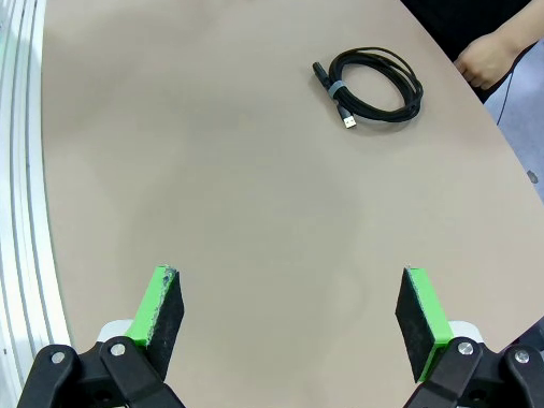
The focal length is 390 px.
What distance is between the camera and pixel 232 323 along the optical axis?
0.338 metres

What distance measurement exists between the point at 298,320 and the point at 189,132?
0.759ft

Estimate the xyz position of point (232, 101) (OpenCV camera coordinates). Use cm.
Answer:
(-4.6, -12.1, 44.7)

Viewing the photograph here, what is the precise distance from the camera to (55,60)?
44.0cm

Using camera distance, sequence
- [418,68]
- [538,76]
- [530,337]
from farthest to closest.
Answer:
[538,76] → [530,337] → [418,68]

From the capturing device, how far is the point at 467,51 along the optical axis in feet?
2.152

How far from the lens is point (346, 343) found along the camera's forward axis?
13.59 inches

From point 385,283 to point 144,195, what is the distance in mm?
260

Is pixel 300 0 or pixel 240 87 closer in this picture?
pixel 240 87

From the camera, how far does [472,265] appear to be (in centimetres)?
40.3

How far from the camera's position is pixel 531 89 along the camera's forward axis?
208.1 cm

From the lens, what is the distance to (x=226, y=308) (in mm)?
343

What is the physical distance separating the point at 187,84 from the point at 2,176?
343 millimetres

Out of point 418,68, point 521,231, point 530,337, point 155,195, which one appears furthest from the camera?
point 530,337

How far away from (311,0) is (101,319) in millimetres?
545

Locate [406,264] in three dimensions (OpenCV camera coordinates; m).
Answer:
(0.143, 0.064, 0.391)

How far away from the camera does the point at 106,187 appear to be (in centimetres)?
37.6

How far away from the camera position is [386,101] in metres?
0.490

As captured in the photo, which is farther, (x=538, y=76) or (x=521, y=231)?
(x=538, y=76)

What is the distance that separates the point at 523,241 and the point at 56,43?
0.685 metres

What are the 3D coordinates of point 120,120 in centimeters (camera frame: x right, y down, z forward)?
(-17.2, -9.5, 41.3)

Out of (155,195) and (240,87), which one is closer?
(155,195)

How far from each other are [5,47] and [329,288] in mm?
776
